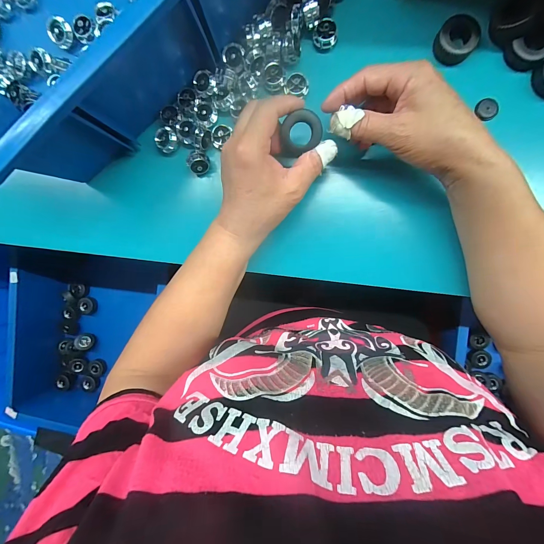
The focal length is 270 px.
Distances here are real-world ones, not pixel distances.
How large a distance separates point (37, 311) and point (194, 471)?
0.575 metres

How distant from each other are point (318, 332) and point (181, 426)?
0.507 ft

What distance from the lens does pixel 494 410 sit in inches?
7.53

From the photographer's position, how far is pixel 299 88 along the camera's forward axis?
28.8 cm

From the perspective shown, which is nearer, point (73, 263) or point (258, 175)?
point (258, 175)

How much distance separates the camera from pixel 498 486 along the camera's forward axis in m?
0.135

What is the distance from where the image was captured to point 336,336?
0.275 metres

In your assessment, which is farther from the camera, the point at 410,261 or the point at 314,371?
the point at 410,261

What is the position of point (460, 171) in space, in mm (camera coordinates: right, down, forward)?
(152, -81, 220)

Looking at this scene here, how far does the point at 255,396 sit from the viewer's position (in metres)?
0.186

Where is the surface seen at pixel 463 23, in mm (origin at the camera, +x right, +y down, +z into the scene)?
(188, -243, 268)

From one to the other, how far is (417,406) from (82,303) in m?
0.644

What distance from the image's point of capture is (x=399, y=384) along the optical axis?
0.198 m

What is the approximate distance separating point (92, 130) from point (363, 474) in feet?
1.088

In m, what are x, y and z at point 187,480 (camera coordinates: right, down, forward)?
(-0.046, 0.114, 0.149)

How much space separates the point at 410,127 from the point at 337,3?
0.622ft

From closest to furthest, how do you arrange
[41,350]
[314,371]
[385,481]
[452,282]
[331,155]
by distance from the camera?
[385,481], [314,371], [331,155], [452,282], [41,350]

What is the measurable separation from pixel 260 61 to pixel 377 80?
0.427ft

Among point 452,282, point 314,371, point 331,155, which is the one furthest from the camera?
point 452,282

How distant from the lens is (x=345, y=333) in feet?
0.936

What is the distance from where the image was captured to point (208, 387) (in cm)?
21.0

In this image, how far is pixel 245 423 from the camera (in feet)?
0.573

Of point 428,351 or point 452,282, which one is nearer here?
point 428,351
